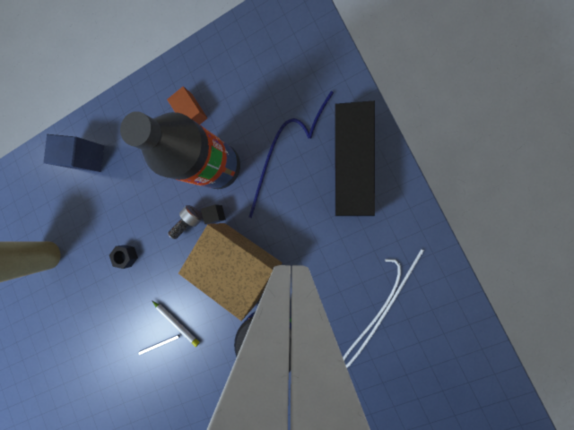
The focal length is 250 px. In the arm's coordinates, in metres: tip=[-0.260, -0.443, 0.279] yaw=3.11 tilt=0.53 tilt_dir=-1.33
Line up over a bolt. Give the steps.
Bolt: pixel (186, 219)
Spot straight below the gripper: (318, 235)
Offset right in the image: about -0.181 m
Offset up in the image: about 0.018 m
Image right, in the arm's axes = (cos(yaw), sin(yaw)) = (cos(3.11), sin(3.11)) = (-1.000, 0.032)
Image up, in the arm's axes = (-sin(yaw), cos(yaw)) = (-0.032, -1.000)
Move = offset right * image right + offset up * image up = -0.181 * (-1.000, 0.032) + 0.018 * (-0.032, -1.000) = (0.180, -0.024) m
Target = tip + move = (-0.260, -0.443) + (0.180, -0.024) = (-0.080, -0.467) m
Distance to move = sqrt(0.180^2 + (-0.024)^2) = 0.182 m
Already lined up (within 0.02 m)? 0.182 >= 0.02, so no
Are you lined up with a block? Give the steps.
Block: pixel (354, 159)
Spot straight below the gripper: (318, 235)
Offset right in the image: about 0.043 m
Offset up in the image: about 0.095 m
Image right, in the arm's axes = (cos(yaw), sin(yaw)) = (cos(3.11), sin(3.11)) = (-1.000, 0.032)
Image up, in the arm's axes = (-sin(yaw), cos(yaw)) = (-0.032, -1.000)
Move = offset right * image right + offset up * image up = 0.043 * (-1.000, 0.032) + 0.095 * (-0.032, -1.000) = (-0.046, -0.094) m
Target = tip + move = (-0.260, -0.443) + (-0.046, -0.094) = (-0.306, -0.537) m
Distance to move = sqrt((-0.046)^2 + (-0.094)^2) = 0.105 m
Lined up (within 0.02 m)? 0.105 >= 0.02, so no
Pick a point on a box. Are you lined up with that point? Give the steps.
Box: pixel (229, 269)
Spot straight below the gripper: (318, 235)
Offset right in the image: about -0.108 m
Offset up in the image: about -0.041 m
Image right, in the arm's axes = (cos(yaw), sin(yaw)) = (cos(3.11), sin(3.11)) = (-1.000, 0.032)
Image up, in the arm's axes = (-sin(yaw), cos(yaw)) = (-0.032, -1.000)
Move = offset right * image right + offset up * image up = -0.108 * (-1.000, 0.032) + (-0.041) * (-0.032, -1.000) = (0.109, 0.038) m
Target = tip + move = (-0.260, -0.443) + (0.109, 0.038) = (-0.151, -0.405) m
Distance to move = sqrt(0.109^2 + 0.038^2) = 0.115 m
Lined up (within 0.02 m)? 0.115 >= 0.02, so no
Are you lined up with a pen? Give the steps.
Pen: pixel (177, 324)
Spot straight below the gripper: (318, 235)
Offset right in the image: about -0.208 m
Offset up in the image: about -0.138 m
Image right, in the arm's axes = (cos(yaw), sin(yaw)) = (cos(3.11), sin(3.11)) = (-1.000, 0.032)
Image up, in the arm's axes = (-sin(yaw), cos(yaw)) = (-0.032, -1.000)
Move = offset right * image right + offset up * image up = -0.208 * (-1.000, 0.032) + (-0.138) * (-0.032, -1.000) = (0.212, 0.131) m
Target = tip + move = (-0.260, -0.443) + (0.212, 0.131) = (-0.048, -0.312) m
Distance to move = sqrt(0.212^2 + 0.131^2) = 0.249 m
Lined up (within 0.02 m)? 0.249 >= 0.02, so no
